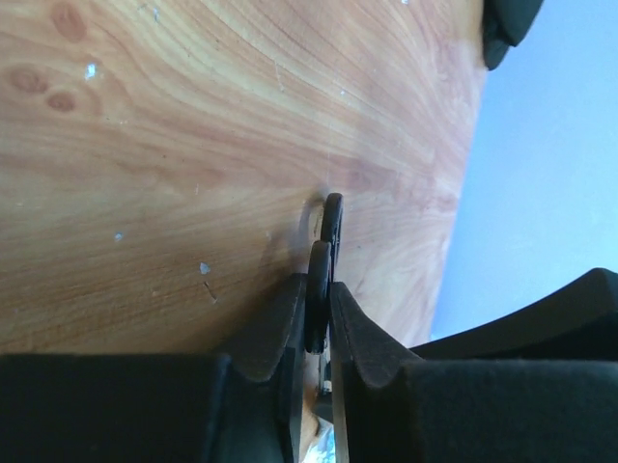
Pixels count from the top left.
Input: camera to the point at (349, 330) distance pls
Report lengths in cm.
Output: approx. 9.5 centimetres
Input: the depth at the point at (403, 93)? Report lengths in cm.
Output: approx. 23.0 centimetres
Input: How far back from the point at (102, 314) is the point at (308, 307) along the optical axis? Report lengths in cm.
Output: approx. 5.6 centimetres
Input: Depth check: which is nearer the camera, the point at (115, 155) or the point at (501, 314)?
Output: the point at (115, 155)
Input: distance camera the point at (86, 30)
Report lengths in cm.
Output: approx. 6.3 centimetres
